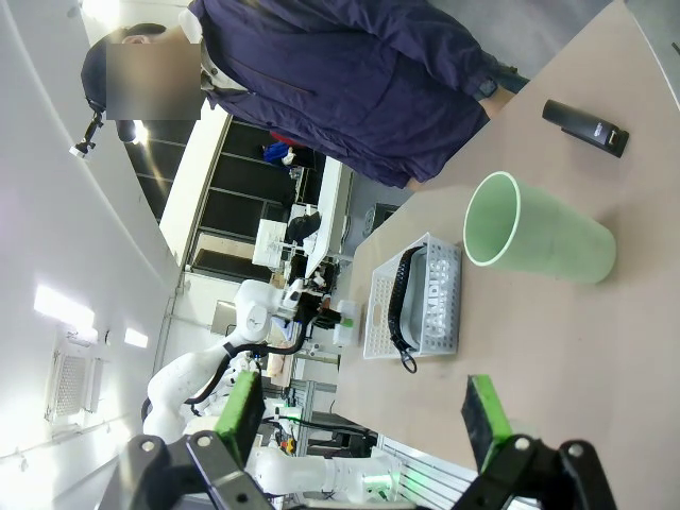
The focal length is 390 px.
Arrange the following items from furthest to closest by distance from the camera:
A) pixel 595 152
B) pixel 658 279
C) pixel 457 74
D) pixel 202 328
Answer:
pixel 202 328
pixel 457 74
pixel 595 152
pixel 658 279

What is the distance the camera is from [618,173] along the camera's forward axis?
0.34 metres

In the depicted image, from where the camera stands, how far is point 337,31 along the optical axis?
0.66 metres

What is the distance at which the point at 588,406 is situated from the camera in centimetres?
35.5

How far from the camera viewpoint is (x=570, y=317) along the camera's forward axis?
411 mm

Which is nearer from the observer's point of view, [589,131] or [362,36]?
[589,131]

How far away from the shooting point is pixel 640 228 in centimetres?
30.7

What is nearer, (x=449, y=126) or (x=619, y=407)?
(x=619, y=407)

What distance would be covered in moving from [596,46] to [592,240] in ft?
0.94

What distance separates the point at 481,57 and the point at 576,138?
297 millimetres

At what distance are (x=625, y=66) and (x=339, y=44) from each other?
526 millimetres

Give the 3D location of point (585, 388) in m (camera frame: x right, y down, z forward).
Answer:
(0.290, 0.140, 0.366)

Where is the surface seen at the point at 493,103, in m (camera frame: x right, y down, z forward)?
(0.307, -0.314, 0.659)

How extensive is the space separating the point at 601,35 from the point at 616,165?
0.18 m

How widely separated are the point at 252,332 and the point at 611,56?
1.05 metres

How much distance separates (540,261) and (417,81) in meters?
0.56

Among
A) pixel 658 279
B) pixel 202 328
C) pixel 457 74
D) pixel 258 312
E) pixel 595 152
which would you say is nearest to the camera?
pixel 658 279

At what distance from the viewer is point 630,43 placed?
29.6 cm

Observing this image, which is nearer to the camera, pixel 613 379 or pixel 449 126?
pixel 613 379

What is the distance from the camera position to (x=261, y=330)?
110.0 cm

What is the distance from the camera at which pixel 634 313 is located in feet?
1.00

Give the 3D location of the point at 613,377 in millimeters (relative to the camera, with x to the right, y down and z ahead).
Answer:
(297, 118, 324)

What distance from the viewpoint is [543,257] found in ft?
0.97
